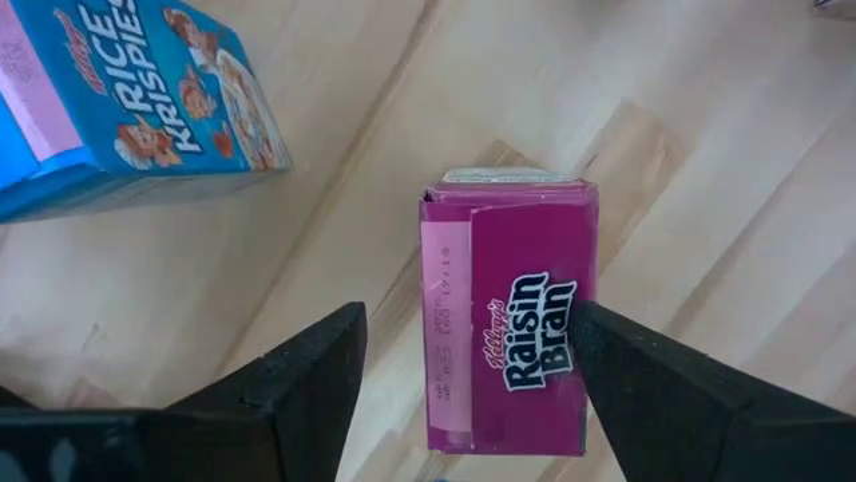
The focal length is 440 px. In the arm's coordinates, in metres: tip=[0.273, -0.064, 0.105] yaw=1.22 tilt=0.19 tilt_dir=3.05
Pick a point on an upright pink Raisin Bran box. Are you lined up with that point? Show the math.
Upright pink Raisin Bran box: pixel (515, 315)
Going straight down, the gripper lands at: (472, 320)
Error right in the picture ≈ 0.010 m
Error up in the picture ≈ 0.005 m
Picture right, in the arm's axes = (cos(yaw), sin(yaw)) = (cos(1.22), sin(1.22)) = (0.344, 0.939)
Picture up, in the arm's axes = (-sin(yaw), cos(yaw)) = (-0.939, 0.344)
Move = error right · picture right + error up · picture up = 0.010 · (0.344, 0.939) + 0.005 · (-0.939, 0.344) = (-0.001, 0.011) m
New position = tip + move = (0.273, -0.064) + (-0.001, 0.011) = (0.272, -0.053) m
Distance to move = √((-0.001)² + 0.011²) = 0.011 m
Lined up (within 0.02 m)? 0.011 < 0.02, so yes
